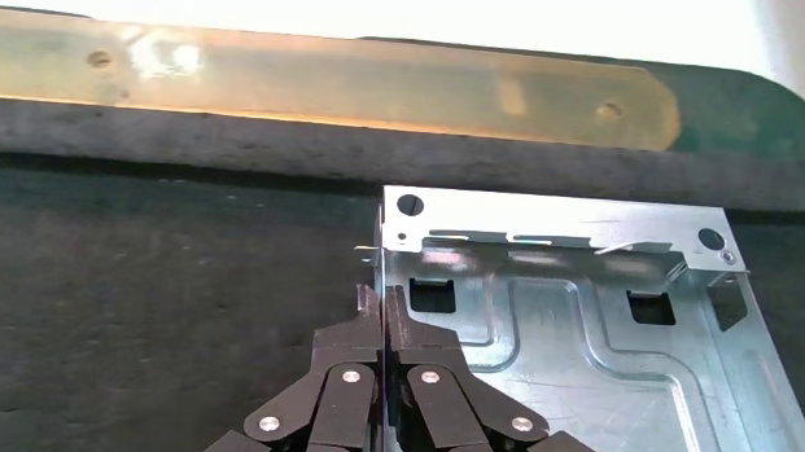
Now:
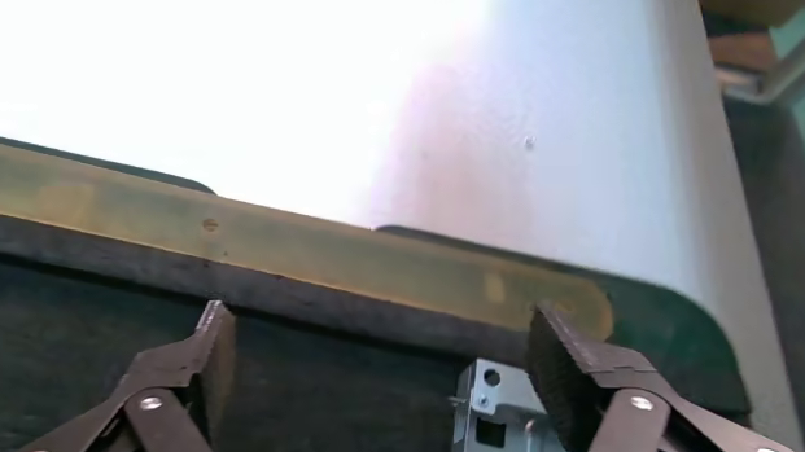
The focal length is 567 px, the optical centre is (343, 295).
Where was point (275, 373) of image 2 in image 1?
[217, 248]
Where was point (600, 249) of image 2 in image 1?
[639, 43]
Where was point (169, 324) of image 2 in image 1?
[64, 204]
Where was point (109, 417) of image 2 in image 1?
on the gripper
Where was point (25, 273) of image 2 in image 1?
out of view
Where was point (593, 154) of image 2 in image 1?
out of view
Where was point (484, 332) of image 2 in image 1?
[504, 151]
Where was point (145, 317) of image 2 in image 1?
[22, 198]
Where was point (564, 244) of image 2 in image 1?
[591, 42]
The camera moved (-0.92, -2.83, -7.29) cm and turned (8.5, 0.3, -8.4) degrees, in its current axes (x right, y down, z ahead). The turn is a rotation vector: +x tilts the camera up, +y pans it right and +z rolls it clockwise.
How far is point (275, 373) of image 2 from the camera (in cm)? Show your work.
In image 1: (217, 248)
Lens distortion: small
With the camera's turn undone = (217, 248) rotated by (-8.5, -0.3, 8.4) degrees = (216, 314)
Disparity in x = 216 − 275 = -59 px
Pixels from centre = 216 − 343 = -127 px
Depth = (focal length × move right − pixels from centre × move ahead) / disparity = (567 × (-0.92) − (-127) × (-7.29)) / (-59) = (-521.64 − 925.83) / (-59) = -1447.47 / (-59) = 24.5 cm
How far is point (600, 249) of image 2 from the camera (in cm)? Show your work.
In image 1: (639, 43)
Lens distortion: small
With the camera's turn undone = (639, 43) rotated by (-8.5, -0.3, 8.4) degrees = (648, 181)
Disparity in y = 181 − 249 = -68 px
Pixels from centre = 181 − 295 = -114 px
Depth = (focal length × move down − pixels from centre × move ahead) / disparity = (567 × (-2.83) − (-114) × (-7.29)) / (-68) = (-1604.61 − 831.06) / (-68) = -2435.67 / (-68) = 35.8 cm
